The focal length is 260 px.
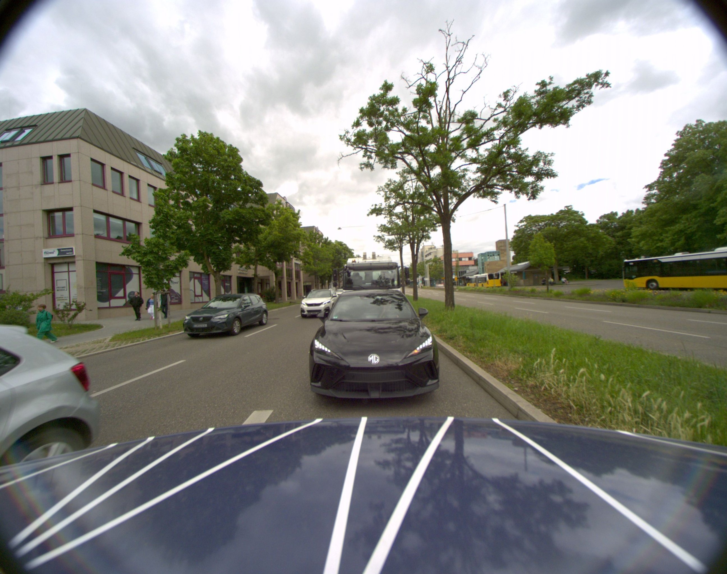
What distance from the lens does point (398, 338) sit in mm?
3591

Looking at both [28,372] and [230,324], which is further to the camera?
[230,324]

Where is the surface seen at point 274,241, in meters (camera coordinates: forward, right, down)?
(22.38, -7.95, -4.27)

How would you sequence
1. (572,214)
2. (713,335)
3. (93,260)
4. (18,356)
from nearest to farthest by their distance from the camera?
(18,356) → (713,335) → (93,260) → (572,214)

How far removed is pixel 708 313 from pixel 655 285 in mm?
15004

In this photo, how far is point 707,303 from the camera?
1147 cm

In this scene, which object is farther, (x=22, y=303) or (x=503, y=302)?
(x=503, y=302)

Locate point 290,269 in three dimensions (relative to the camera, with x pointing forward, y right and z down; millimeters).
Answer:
(40002, -11593, -3211)

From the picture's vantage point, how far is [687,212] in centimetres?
2366

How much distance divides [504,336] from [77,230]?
75.9 feet

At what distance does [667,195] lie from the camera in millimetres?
24499

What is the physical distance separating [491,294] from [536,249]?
10066 millimetres

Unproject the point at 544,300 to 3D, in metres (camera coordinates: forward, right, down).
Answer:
(21.19, 14.92, 0.92)

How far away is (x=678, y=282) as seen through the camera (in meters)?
20.2

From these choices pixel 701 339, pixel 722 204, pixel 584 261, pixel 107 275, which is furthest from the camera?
pixel 584 261

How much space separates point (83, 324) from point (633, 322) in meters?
26.4

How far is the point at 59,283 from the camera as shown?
16.0 meters

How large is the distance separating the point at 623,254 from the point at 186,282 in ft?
248

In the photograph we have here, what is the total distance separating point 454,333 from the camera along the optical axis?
7.05m

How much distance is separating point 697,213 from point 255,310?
120ft

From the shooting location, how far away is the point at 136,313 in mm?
15402

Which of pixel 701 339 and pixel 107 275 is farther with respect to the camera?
pixel 107 275

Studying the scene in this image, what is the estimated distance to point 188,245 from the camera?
16935mm
